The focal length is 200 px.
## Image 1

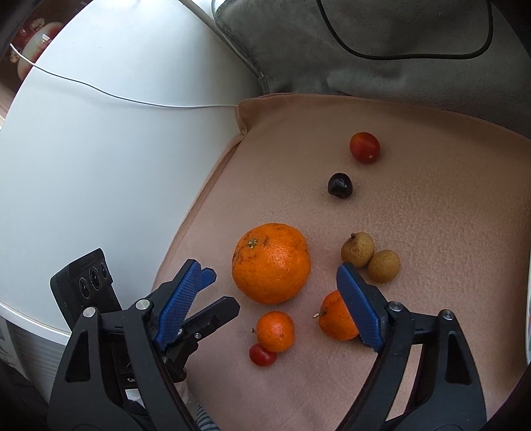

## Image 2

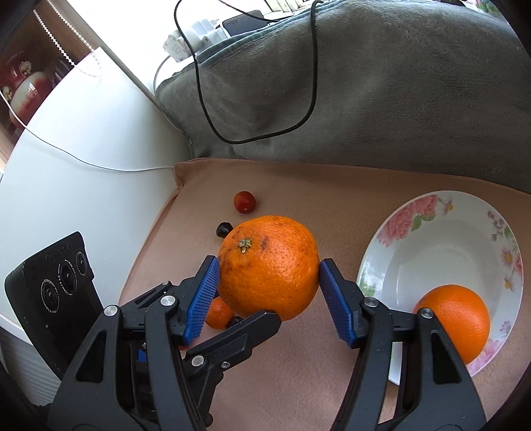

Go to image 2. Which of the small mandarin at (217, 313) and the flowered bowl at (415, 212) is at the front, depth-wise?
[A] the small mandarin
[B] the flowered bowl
B
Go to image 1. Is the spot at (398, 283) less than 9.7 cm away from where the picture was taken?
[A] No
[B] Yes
A
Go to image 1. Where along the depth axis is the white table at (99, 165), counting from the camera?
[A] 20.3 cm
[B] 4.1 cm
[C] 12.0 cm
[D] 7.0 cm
A
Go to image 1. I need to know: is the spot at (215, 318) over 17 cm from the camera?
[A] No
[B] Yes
A
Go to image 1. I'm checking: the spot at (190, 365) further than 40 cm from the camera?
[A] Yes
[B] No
B
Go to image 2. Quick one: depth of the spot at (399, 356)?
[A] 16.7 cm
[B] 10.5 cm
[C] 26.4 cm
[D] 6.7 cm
B
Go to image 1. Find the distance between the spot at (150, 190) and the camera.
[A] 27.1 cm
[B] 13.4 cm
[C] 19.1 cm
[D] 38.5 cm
A
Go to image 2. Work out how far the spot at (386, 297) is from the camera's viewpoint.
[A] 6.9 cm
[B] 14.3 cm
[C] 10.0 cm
B
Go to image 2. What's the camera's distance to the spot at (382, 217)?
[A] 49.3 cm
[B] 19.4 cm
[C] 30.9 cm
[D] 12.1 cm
B
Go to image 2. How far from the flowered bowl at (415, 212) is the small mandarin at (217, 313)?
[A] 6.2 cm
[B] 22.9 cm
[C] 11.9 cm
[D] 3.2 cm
B
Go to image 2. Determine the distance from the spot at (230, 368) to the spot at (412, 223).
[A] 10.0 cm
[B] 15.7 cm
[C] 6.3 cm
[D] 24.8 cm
D
